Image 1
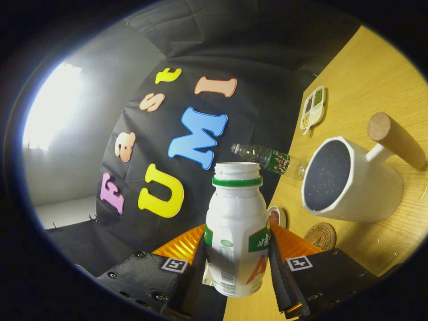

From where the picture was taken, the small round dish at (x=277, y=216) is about 31.2 centimetres away.
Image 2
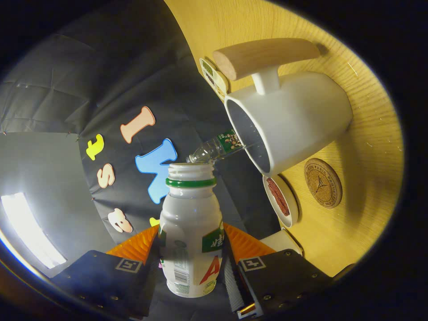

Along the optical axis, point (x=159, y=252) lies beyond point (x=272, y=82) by 2.2 centimetres.
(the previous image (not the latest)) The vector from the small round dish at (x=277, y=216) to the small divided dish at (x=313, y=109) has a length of 41.1 centimetres.
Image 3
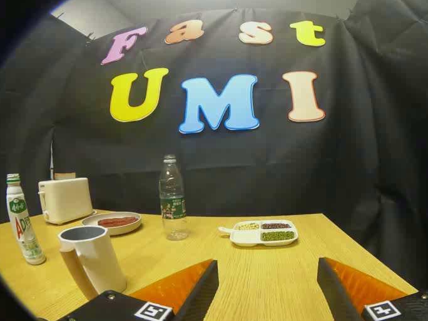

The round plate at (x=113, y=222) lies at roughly 53.0 centimetres from the camera.
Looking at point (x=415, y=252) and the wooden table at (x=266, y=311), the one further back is point (x=415, y=252).
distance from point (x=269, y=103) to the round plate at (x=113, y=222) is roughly 80.7 centimetres
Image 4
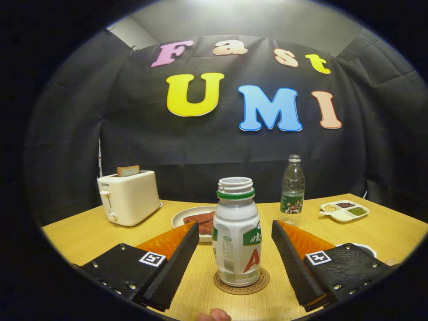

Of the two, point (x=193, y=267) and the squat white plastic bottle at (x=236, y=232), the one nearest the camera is the squat white plastic bottle at (x=236, y=232).
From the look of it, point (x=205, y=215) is 36.5 centimetres from the camera.
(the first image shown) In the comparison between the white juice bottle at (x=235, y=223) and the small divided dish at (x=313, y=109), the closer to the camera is the white juice bottle.
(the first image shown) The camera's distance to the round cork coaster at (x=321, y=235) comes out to 14.3 centimetres.
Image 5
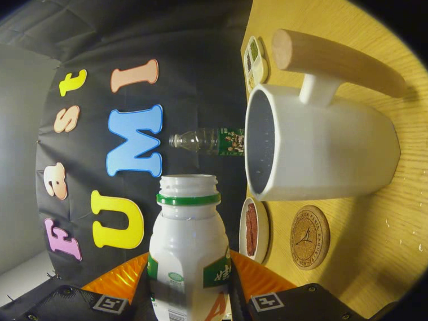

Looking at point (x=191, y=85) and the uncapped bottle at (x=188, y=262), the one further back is point (x=191, y=85).
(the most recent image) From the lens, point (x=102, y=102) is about 84.9 centimetres away.
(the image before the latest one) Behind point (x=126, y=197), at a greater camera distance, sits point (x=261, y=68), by 39.9 centimetres.
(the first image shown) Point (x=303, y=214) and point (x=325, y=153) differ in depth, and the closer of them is point (x=325, y=153).
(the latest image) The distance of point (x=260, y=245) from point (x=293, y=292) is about 24.1 centimetres.
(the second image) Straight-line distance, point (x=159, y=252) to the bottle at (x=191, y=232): 4.2 centimetres.
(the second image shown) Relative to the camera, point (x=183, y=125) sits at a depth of 83.6 centimetres.
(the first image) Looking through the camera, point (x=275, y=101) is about 78.5 centimetres away.
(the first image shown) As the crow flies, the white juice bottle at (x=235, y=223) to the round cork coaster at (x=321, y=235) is 16.9 centimetres.
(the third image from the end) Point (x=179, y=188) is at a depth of 49.7 centimetres.
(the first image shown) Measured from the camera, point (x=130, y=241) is 79.9 centimetres away.
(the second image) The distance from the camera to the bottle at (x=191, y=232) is 8.6 centimetres.
